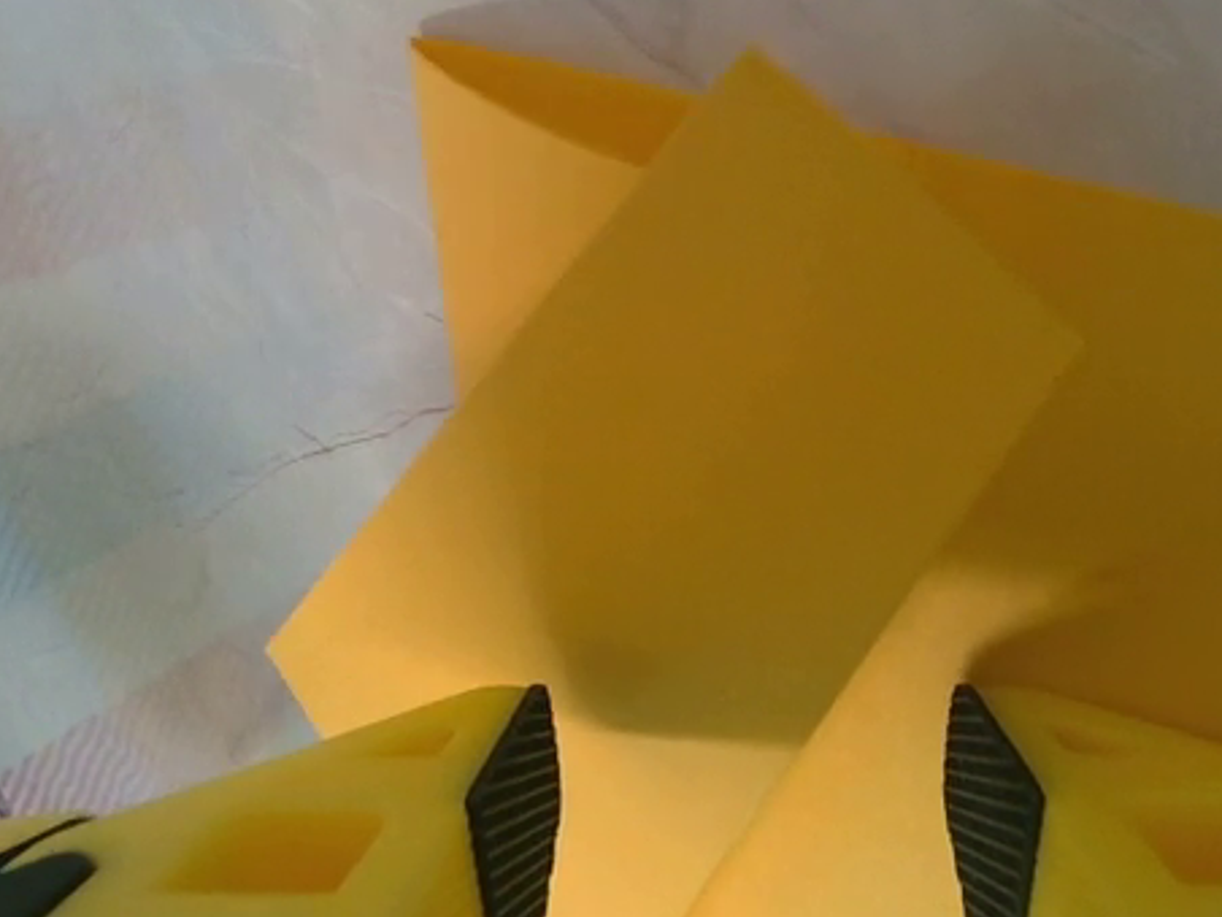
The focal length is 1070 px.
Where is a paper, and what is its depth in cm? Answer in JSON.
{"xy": [688, 493], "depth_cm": 8.7}
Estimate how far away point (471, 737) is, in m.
0.078
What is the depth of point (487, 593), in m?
0.099
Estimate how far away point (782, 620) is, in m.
0.087
